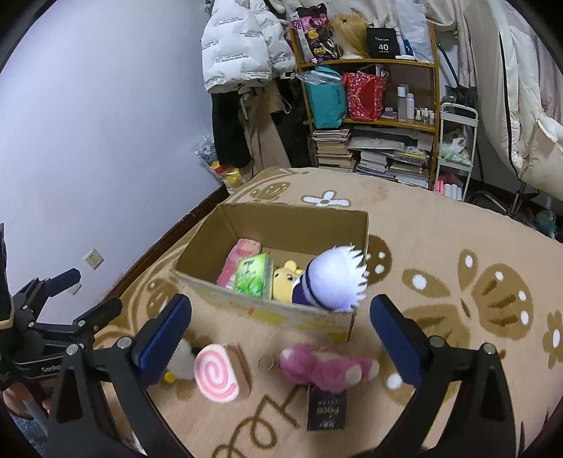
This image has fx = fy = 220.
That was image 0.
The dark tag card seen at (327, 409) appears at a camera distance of 18.7 cm.
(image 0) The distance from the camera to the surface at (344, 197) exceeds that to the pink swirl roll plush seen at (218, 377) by 27.6 cm.
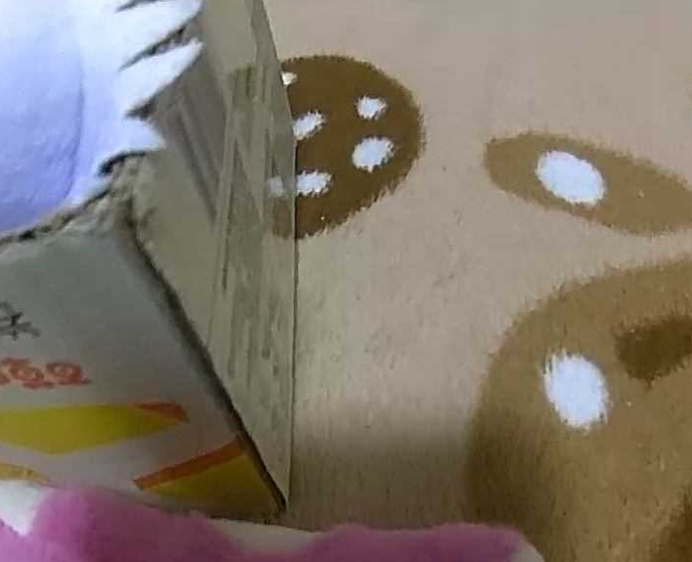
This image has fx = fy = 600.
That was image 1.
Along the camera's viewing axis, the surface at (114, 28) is 6.9 cm out.
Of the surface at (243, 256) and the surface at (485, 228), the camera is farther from the surface at (485, 228).
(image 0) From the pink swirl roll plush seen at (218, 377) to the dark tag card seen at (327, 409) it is 13.6 cm.
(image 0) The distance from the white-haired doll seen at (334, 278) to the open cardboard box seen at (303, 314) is 5.2 cm.
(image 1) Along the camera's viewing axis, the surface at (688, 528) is 13.2 cm out.
